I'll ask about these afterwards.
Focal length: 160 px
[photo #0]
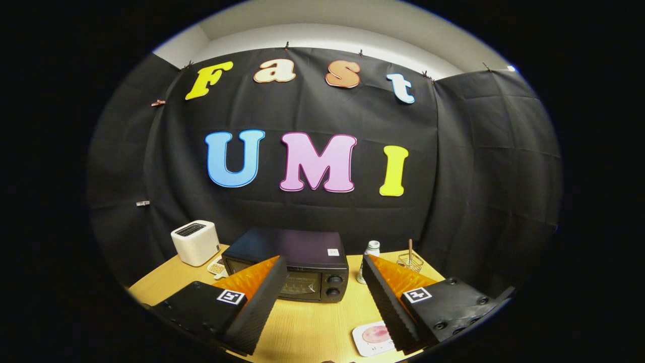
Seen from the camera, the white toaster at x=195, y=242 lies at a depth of 42.4 centimetres.
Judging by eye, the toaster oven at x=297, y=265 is 33.2 centimetres from the camera.
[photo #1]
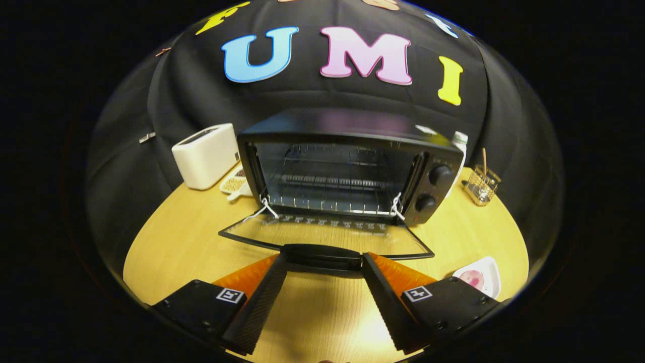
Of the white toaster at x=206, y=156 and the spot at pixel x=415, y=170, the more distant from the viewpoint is the white toaster at x=206, y=156.
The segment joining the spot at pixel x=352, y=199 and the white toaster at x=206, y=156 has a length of 37.3 centimetres.
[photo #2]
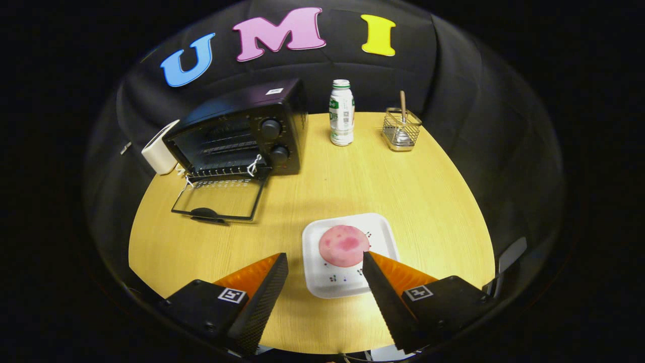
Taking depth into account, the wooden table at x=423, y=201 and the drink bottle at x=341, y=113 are 29.4 centimetres apart.
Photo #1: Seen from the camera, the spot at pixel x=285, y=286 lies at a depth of 20.1 centimetres.
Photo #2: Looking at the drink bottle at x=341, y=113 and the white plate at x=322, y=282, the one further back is the drink bottle.
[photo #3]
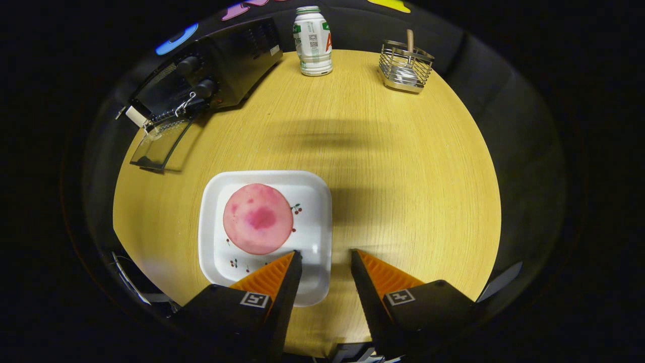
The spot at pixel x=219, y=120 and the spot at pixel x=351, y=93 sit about 23.4 centimetres from each other.
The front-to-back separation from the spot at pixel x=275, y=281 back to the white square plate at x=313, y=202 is 7.6 centimetres.
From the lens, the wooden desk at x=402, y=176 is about 17.2 centimetres away.
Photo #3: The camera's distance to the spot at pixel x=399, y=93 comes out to 22.0 centimetres.
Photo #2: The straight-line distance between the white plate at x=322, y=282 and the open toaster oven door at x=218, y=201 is 31.3 centimetres.
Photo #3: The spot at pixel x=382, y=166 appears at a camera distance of 17.7 centimetres.
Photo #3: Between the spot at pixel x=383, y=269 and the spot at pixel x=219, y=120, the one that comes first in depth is the spot at pixel x=383, y=269.
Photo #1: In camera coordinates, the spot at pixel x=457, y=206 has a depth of 33.6 centimetres.
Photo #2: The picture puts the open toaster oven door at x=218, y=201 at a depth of 34.0 centimetres.
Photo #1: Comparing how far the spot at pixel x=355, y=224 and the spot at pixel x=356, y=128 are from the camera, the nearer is the spot at pixel x=356, y=128.
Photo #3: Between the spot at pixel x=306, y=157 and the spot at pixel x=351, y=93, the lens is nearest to the spot at pixel x=306, y=157.
